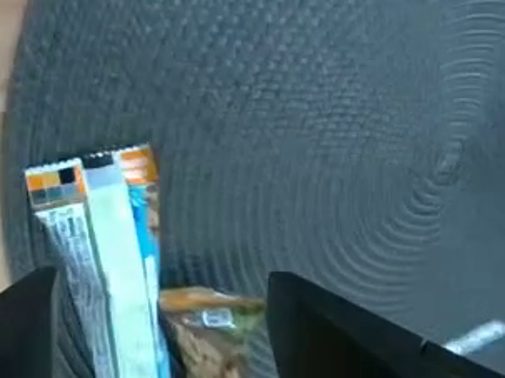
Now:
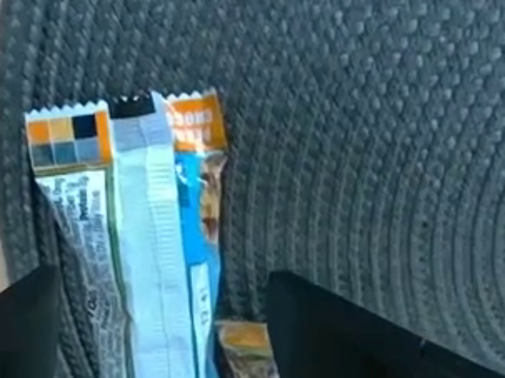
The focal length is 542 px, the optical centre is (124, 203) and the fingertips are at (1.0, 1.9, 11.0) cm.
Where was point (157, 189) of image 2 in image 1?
[119, 211]
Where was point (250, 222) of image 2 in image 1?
[171, 223]
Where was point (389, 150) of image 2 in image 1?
[250, 169]
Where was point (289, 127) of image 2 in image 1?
[190, 161]
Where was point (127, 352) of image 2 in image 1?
[108, 319]
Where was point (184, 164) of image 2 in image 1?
[133, 193]
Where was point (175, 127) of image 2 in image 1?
[124, 169]
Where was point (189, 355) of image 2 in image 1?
[147, 316]
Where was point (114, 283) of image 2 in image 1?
[96, 275]
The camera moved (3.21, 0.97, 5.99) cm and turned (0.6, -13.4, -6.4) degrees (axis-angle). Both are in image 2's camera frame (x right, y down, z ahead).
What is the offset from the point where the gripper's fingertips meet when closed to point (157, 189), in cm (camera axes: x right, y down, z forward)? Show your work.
In image 1: (119, 211)
Lens distortion: small
With the camera's turn undone = (119, 211) rotated by (-0.6, 13.4, 6.4) degrees = (246, 224)
Parallax in x = 246 − 157 = 89 px
Pixels from centre = 246 − 124 = 122 px
Depth = (focal length × move right − pixels from centre × move ahead) ÷ parallax = (542 × 3.21 − 122 × 5.99) ÷ 89 = (1739.82 − 730.78) ÷ 89 = 1009.04 ÷ 89 = 11.3 cm
Right of the camera = (x − centre x) × depth ÷ focal length = (157 − 124) × 11.3 ÷ 542 = 0.7 cm
Down from the camera = (y − centre y) × depth ÷ focal length = (189 − 203) × 11.3 ÷ 542 = -0.3 cm
Offset = (right, down, depth) − fingertips = (0.7, -0.3, 11.3) − (1.0, 1.9, 11.0) = (-0.3, -2.2, 0.3) cm
Would the fingertips close on that exact spot? no
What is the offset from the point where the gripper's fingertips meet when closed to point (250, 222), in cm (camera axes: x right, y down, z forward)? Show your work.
In image 1: (171, 223)
Lens distortion: small
With the camera's turn undone = (171, 223) rotated by (-0.6, 13.4, 6.4) degrees = (301, 243)
Parallax in x = 301 − 250 = 51 px
Pixels from centre = 301 − 124 = 177 px
Depth = (focal length × move right − pixels from centre × move ahead) ÷ parallax = (542 × 3.21 − 177 × 5.99) ÷ 51 = (1739.82 − 1060.23) ÷ 51 = 679.59 ÷ 51 = 13.3 cm
Right of the camera = (x − centre x) × depth ÷ focal length = (250 − 124) × 13.3 ÷ 542 = 3.1 cm
Down from the camera = (y − centre y) × depth ÷ focal length = (222 − 203) × 13.3 ÷ 542 = 0.5 cm
Offset = (right, down, depth) − fingertips = (3.1, 0.5, 13.3) − (1.0, 1.9, 11.0) = (2.1, -1.4, 2.3) cm
Would the fingertips close on that exact spot? no
